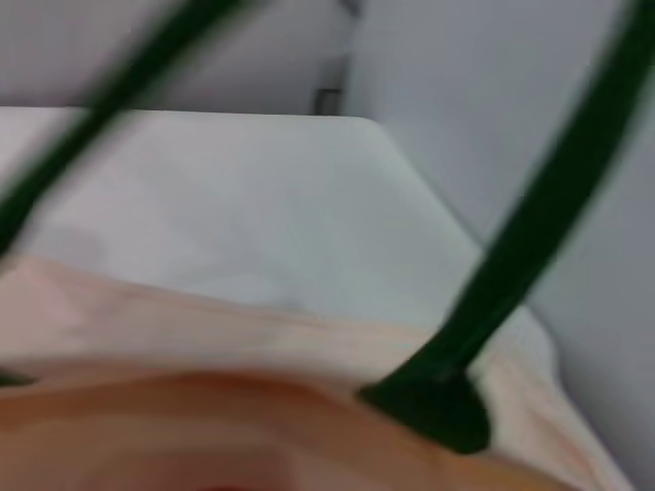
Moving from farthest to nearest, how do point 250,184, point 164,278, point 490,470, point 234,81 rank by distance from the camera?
point 234,81 > point 250,184 > point 164,278 > point 490,470

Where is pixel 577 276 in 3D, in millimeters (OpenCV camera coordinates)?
(171, 21, 439)

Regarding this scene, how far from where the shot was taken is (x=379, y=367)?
408 millimetres

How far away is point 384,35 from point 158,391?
0.474 m

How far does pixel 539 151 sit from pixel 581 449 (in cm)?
21.4

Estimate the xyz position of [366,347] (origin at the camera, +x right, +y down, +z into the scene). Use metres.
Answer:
(0.022, 0.069, 0.422)

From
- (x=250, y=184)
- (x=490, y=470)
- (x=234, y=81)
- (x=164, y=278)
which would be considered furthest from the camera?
(x=234, y=81)

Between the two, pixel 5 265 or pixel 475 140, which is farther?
pixel 475 140

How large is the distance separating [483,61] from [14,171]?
0.399m

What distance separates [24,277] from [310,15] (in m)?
0.487

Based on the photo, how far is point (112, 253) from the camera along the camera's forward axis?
0.457 m

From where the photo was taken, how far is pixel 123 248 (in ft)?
1.525

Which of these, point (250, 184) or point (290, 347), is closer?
point (290, 347)

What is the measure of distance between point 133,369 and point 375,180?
325 millimetres

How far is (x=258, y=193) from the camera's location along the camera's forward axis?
0.560m

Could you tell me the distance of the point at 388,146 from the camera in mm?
687

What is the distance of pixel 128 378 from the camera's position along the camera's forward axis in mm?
369

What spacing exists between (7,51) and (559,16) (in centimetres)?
52.4

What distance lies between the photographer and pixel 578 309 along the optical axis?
440 mm

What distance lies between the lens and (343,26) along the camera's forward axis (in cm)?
78.2

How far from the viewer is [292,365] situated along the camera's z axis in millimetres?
395

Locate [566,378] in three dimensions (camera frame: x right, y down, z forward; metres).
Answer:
(0.172, 0.098, 0.463)

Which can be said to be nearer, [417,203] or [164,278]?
[164,278]
